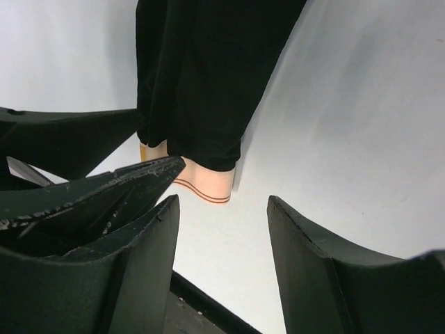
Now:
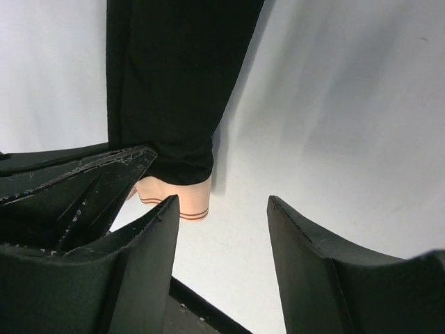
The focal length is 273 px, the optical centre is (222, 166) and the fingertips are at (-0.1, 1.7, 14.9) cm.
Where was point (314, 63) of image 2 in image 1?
[328, 58]
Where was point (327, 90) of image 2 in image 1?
[338, 83]
